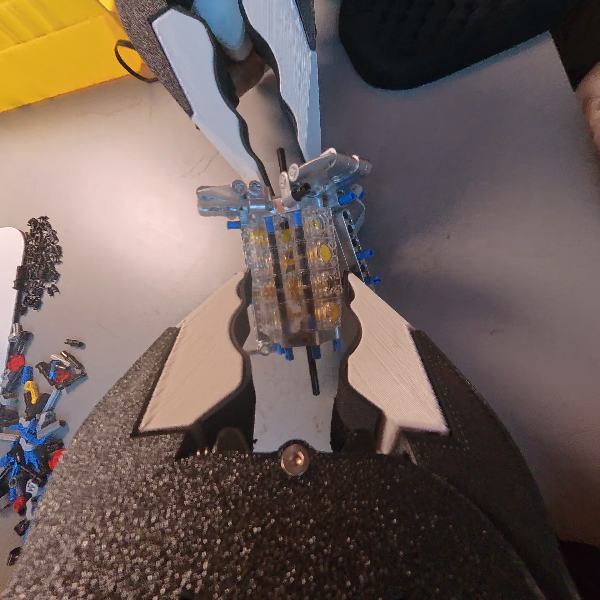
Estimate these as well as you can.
> What is the true 3D distance from the brick-built engine model at pixel (293, 276) to the grey table at pixel (471, 259) (millimeters)? Number only.
131
> Range to the white plate at pixel (8, 276) (millimeters)? Number only.
256
> As seen in the photo, which lies farther from the camera: the brick-built engine model at pixel (293, 276) or the grey table at pixel (471, 259)?
grey table
> What's the straight distance from the point at (297, 288) over to the white plate at pixel (8, 276) (millimeters)? Number only.
319
> What depth would a depth sensor at the camera report for the point at (348, 318) (millimeters)? Number only.
105
> Under 500 mm from the camera, the point at (9, 264)?
yes
> I want to know how far the point at (134, 65) is from the camera. (in millimeters) Number only.
270
